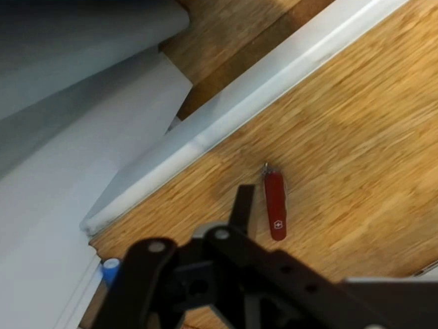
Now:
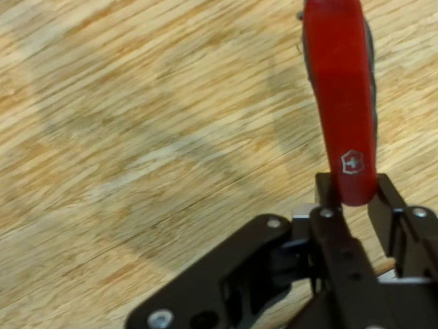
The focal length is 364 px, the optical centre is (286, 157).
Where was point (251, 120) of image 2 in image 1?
[416, 119]
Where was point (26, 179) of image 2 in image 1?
[303, 162]
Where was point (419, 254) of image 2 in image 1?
on the gripper
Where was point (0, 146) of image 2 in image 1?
[295, 145]
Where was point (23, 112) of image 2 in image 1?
[308, 127]
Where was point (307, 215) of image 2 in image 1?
on the gripper
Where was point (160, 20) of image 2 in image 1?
[373, 73]
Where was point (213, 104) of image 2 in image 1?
[397, 112]
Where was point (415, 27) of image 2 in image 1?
out of view
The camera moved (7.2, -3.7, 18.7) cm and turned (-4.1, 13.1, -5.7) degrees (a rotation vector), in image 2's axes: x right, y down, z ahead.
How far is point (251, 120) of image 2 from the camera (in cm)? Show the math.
Same point in image 1: (416, 119)
Lens distortion: small
Without the rotation = (416, 119) rotated by (4.1, -13.1, 5.7) degrees = (333, 104)
Shift in x = 333 - 251 = 82 px
Pixels from centre = 333 - 286 = 47 px
Depth = (focal length * move right - pixels from centre * move ahead) / shift = (364 * 7.2 - 47 * 18.7) / 82 = (2620.8 - 878.9) / 82 = 1741.9 / 82 = 21.2 cm
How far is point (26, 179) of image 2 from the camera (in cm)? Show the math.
Same point in image 1: (303, 162)
Lens distortion: small
Without the rotation = (303, 162) rotated by (4.1, -13.1, 5.7) degrees = (220, 133)
Shift in x = 220 - 26 = 194 px
Pixels from centre = 220 - 286 = -66 px
Depth = (focal length * move right - pixels from centre * move ahead) / shift = (364 * 7.2 - (-66) * 18.7) / 194 = (2620.8 - (-1234.2)) / 194 = 3855 / 194 = 19.9 cm
